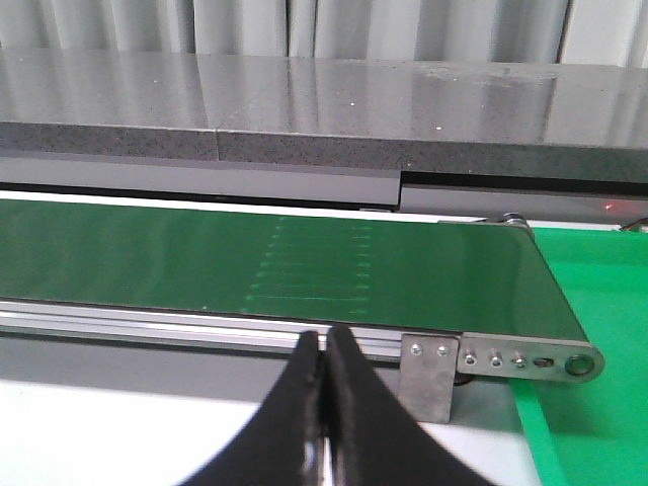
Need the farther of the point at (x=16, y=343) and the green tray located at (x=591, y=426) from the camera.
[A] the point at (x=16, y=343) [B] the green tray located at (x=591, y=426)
A
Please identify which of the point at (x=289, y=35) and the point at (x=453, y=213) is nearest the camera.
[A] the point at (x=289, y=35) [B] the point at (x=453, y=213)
B
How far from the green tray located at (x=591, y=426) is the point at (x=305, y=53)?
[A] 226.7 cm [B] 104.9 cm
B
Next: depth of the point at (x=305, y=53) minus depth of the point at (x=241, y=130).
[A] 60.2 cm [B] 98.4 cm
A
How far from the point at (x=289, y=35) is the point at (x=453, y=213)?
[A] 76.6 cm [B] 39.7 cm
A
